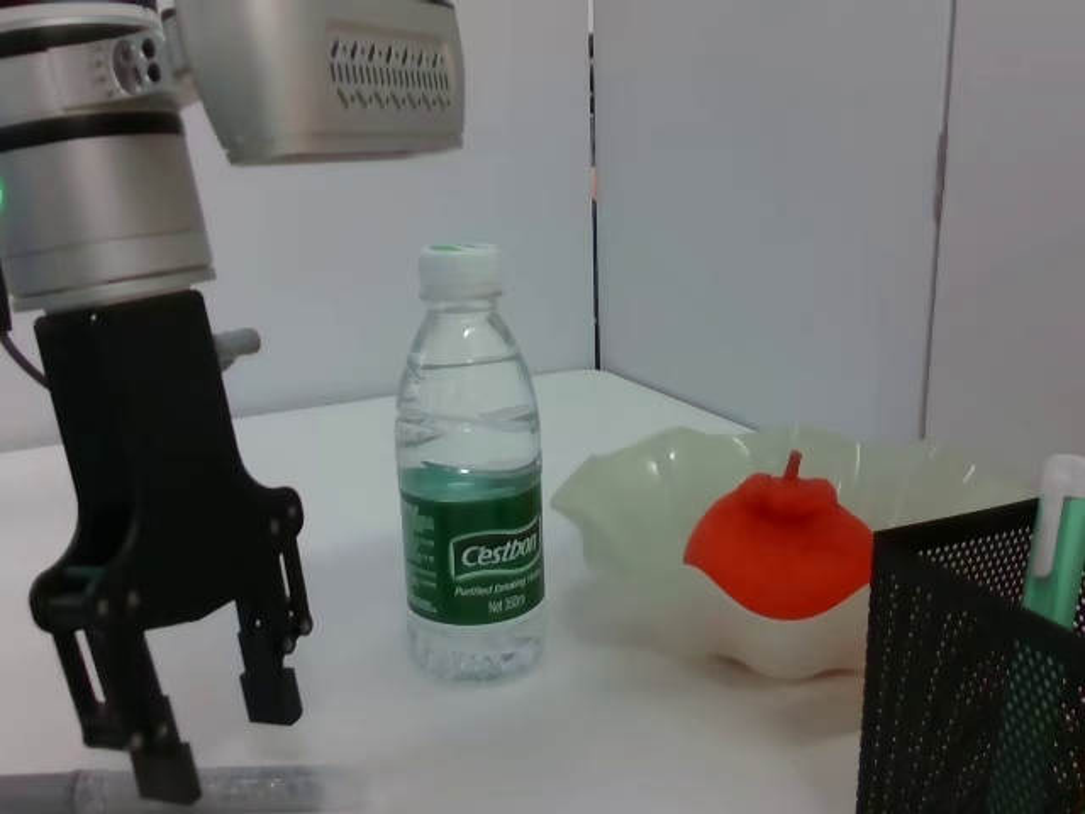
Operator: From the camera's view, would pushing the orange at 778,540 on its left side make it slide toward the bottle at 470,477? Answer in JSON.
Robot: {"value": "no"}
Operator: From the camera's view, to catch the bottle at 470,477 before it topples sideways into the orange at 778,540, put the support on its right or left side? Answer in JSON.
Robot: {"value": "right"}
